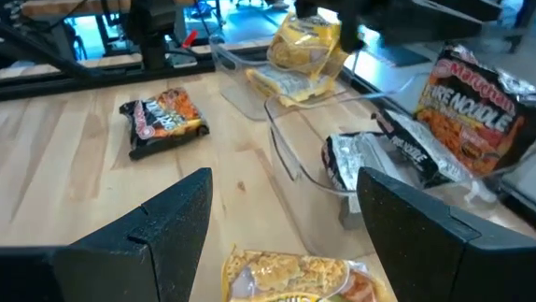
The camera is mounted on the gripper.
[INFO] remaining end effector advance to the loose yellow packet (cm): 9.2
